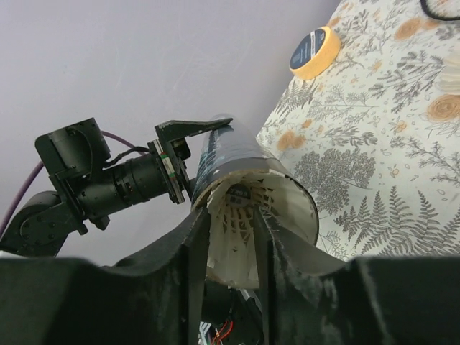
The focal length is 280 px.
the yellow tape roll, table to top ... 4 centimeters.
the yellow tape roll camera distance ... 54 centimeters.
